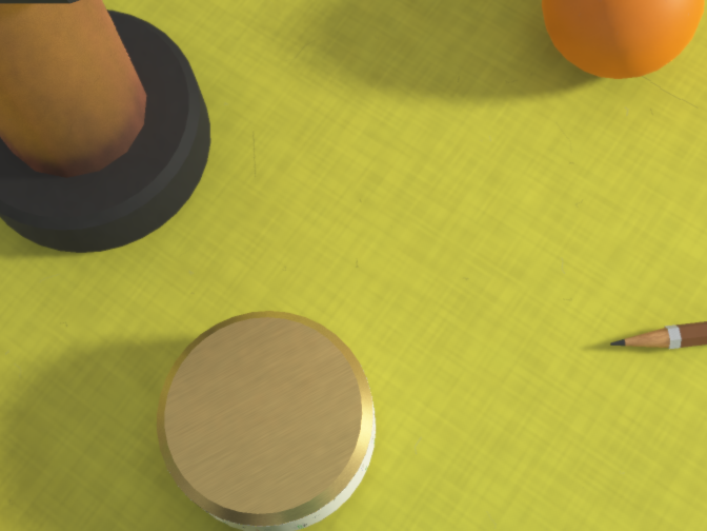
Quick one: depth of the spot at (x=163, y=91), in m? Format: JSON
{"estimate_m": 0.470}
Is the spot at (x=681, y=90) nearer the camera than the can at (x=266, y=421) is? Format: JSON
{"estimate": false}
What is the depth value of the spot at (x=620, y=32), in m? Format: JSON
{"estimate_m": 0.450}
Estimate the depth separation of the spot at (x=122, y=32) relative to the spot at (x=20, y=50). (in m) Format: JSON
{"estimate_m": 0.114}
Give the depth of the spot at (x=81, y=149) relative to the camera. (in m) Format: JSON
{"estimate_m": 0.439}
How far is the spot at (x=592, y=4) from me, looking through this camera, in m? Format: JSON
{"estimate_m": 0.450}
